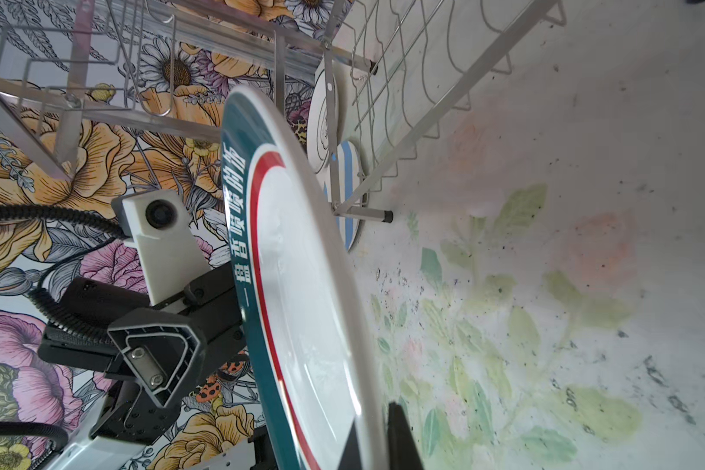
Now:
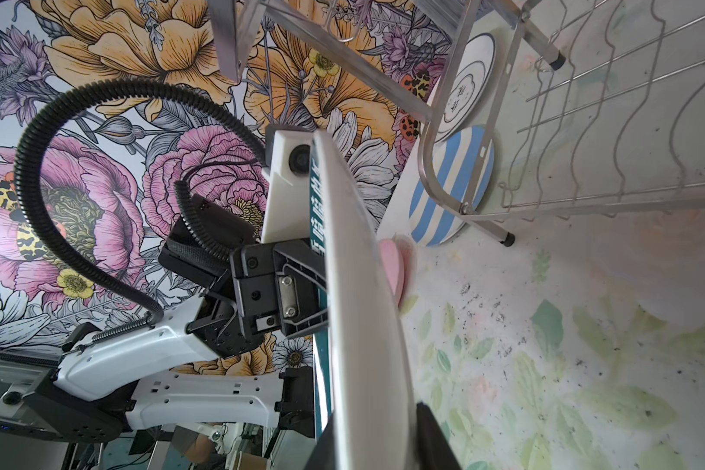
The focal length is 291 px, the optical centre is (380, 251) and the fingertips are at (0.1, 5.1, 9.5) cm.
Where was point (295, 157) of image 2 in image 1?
[152, 214]
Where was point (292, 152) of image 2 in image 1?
[146, 211]
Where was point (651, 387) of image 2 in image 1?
[495, 269]
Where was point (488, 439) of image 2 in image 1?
[428, 387]
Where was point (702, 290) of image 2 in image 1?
[494, 182]
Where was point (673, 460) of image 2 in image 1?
[522, 314]
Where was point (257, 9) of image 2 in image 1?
[70, 115]
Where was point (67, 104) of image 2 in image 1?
out of view
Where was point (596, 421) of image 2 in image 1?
[478, 319]
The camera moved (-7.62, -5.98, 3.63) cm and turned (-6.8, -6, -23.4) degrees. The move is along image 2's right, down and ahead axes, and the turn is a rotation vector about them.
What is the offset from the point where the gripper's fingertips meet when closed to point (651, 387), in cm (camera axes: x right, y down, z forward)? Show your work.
In image 1: (495, 269)
Lens distortion: small
Without the rotation = (495, 269) rotated by (6.8, 6, 23.4) degrees = (519, 288)
Parallax in x = 519 - 651 = -132 px
Pixels from centre = 519 - 380 = 139 px
Depth = (focal length * move right - pixels from centre * move ahead) / parallax = (291 * (-7.62) - 139 * 3.63) / (-132) = (-2217.42 - 504.57) / (-132) = -2721.99 / (-132) = 20.6 cm
Right of the camera: about 19.3 cm
Down from the camera: about 9.0 cm
From the fingertips = (right, down, depth) - fingertips = (19.3, 9.0, 20.6) - (0.1, 5.1, 9.5) = (19.2, 3.9, 11.1) cm
Between the fingers? no
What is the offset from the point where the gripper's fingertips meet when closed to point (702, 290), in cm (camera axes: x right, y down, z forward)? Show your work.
In image 1: (494, 182)
Lens distortion: small
Without the rotation = (494, 182) rotated by (6.8, 6, 23.4) degrees = (561, 203)
Parallax in x = 561 - 702 = -141 px
Pixels from centre = 561 - 380 = 181 px
Depth = (focal length * move right - pixels from centre * move ahead) / parallax = (291 * (-7.62) - 181 * 3.63) / (-141) = (-2217.42 - 657.03) / (-141) = -2874.45 / (-141) = 20.4 cm
Right of the camera: about 22.7 cm
Down from the camera: about 2.5 cm
From the fingertips = (right, down, depth) - fingertips = (22.7, 2.5, 20.4) - (0.1, 5.1, 9.5) = (22.6, -2.6, 10.9) cm
Between the fingers? no
